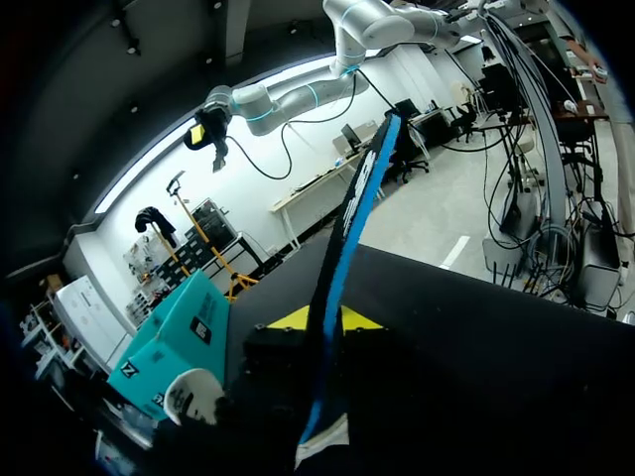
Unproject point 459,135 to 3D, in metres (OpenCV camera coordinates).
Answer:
(2.700, -1.919, 3.220)

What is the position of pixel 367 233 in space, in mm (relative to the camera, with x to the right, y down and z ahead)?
(489, 27, 2361)

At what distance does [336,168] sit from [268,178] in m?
1.021

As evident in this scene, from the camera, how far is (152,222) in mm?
1886

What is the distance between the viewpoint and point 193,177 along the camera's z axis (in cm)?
256.6

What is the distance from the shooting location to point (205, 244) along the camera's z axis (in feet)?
7.937

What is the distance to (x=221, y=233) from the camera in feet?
8.084

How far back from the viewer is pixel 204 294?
0.497 metres

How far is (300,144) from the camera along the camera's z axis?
3.072 meters

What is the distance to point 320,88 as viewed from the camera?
2.024 feet

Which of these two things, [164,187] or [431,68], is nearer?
[164,187]

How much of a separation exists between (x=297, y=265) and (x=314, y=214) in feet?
9.086

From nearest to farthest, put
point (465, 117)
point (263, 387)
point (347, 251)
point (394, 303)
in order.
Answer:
1. point (263, 387)
2. point (347, 251)
3. point (394, 303)
4. point (465, 117)

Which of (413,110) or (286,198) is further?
(413,110)

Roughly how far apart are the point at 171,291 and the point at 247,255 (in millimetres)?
1334

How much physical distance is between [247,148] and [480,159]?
3348mm

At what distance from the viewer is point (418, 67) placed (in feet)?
10.494

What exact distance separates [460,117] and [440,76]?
66.25 inches

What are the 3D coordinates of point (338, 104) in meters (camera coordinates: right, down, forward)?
(0.242, -2.207, 3.162)

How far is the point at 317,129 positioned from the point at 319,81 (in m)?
2.755

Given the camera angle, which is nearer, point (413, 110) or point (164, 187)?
point (164, 187)

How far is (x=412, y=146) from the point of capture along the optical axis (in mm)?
2932

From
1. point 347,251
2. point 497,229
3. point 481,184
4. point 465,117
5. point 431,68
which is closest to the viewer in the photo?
point 347,251
